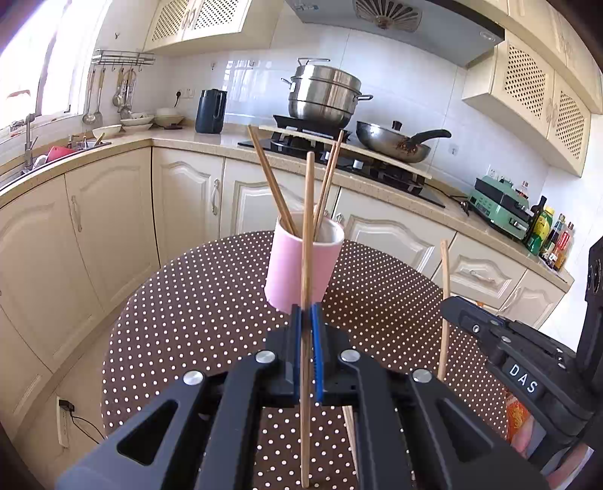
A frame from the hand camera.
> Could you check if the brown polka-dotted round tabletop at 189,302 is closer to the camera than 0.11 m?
No
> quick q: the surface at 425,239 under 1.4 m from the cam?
Yes
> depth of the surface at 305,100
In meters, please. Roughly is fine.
Roughly 0.73 m from the viewpoint.
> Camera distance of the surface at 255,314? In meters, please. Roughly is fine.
Estimated at 0.28 m.
